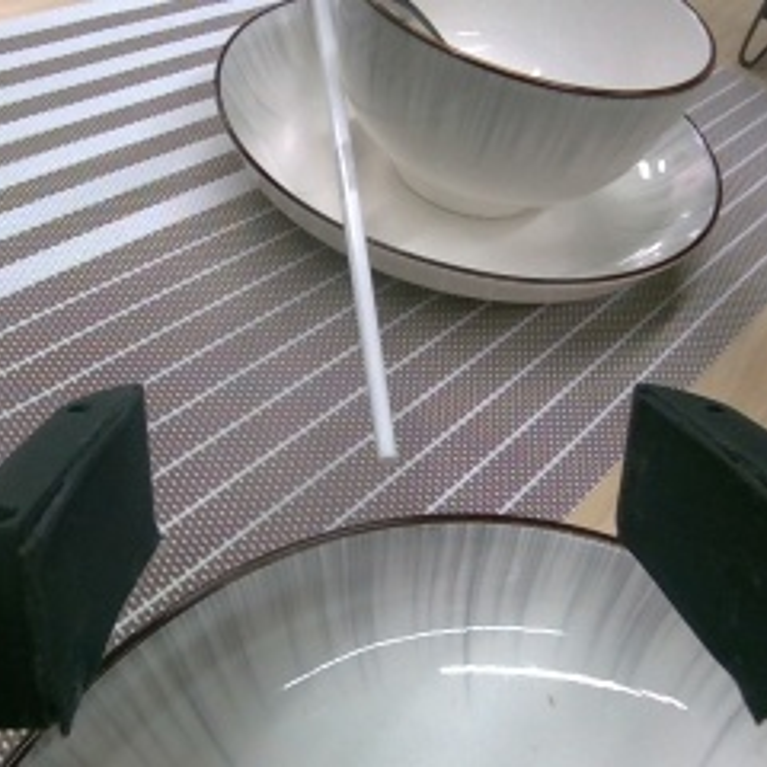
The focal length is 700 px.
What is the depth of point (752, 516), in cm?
7.2
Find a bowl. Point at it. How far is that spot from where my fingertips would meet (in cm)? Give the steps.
Where the fingertips would meet: pixel (379, 429), depth ≈ 11.4 cm
Bowl: pixel (516, 113), depth ≈ 18.2 cm
Ahead = object depth − fingertip depth = 18.2 − 11.4 = 6.8 cm
Right of the fingertips ≈ 4.2 cm
Down from the fingertips ≈ -7.8 cm
Distance = √(ahead² + right² + down²) = √(6.8² + 4.2² + (-7.8)²) = 11.2 cm
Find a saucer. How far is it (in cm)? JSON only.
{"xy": [580, 247], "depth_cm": 24.3}
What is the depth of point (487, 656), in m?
0.137
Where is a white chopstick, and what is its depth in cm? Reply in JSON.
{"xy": [337, 91], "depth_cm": 22.5}
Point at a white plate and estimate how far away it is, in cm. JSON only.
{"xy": [436, 640], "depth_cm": 13.6}
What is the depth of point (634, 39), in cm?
23.7
